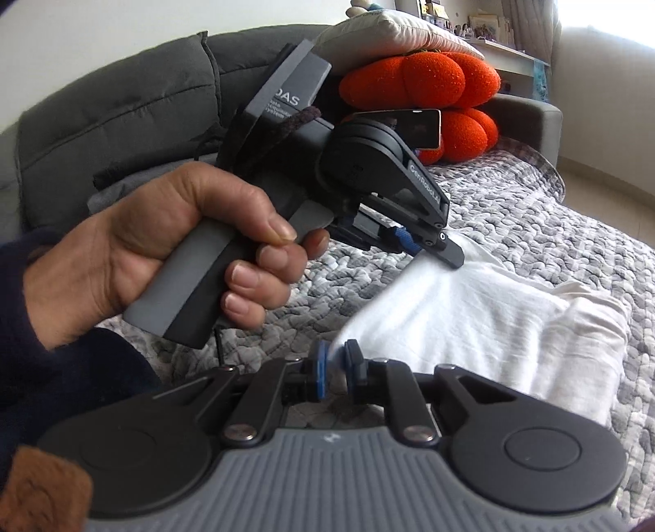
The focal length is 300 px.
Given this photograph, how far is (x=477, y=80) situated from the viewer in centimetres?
45.9

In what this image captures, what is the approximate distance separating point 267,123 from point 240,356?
6.59 inches

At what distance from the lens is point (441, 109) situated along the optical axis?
54.1 cm

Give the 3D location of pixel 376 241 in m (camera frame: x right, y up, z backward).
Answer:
(0.037, 0.023, -0.231)

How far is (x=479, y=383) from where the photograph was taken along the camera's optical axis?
0.07 metres

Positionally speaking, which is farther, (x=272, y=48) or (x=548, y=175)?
(x=272, y=48)

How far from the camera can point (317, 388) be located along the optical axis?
9.1 cm

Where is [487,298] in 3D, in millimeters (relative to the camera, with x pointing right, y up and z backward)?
(117, -20, -203)

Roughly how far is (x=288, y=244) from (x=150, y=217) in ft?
0.23

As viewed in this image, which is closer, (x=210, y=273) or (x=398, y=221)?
(x=210, y=273)

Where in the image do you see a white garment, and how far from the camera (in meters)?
(482, 312), 0.195 meters

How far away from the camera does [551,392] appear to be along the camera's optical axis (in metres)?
0.14

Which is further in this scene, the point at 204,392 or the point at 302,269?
the point at 302,269

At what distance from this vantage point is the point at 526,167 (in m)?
0.53

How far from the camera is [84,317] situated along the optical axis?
12.4 cm

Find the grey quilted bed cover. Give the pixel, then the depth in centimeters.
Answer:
(572,228), 29.7 centimeters

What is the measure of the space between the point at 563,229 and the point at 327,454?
399 millimetres

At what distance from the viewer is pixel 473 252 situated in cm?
23.9

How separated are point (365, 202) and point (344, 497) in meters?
0.16
